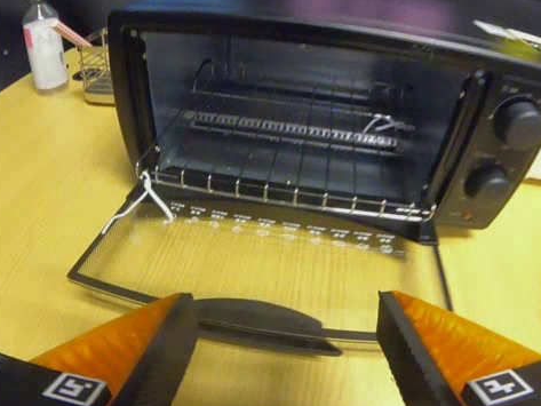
less depth (the spot at (49, 363) vs the spot at (349, 239)) ... the spot at (49, 363)
the spot at (103, 335) observed depth ... 4 inches
point-to-point distance the spot at (31, 260)–the spot at (349, 239) ... 11 inches
the spot at (439, 345)/the spot at (31, 260) farther from lens ... the spot at (31, 260)
spatial distance the spot at (49, 363) to the spot at (439, 345) ... 5 inches
the spot at (103, 335) / the spot at (370, 201) distance ... 9 inches
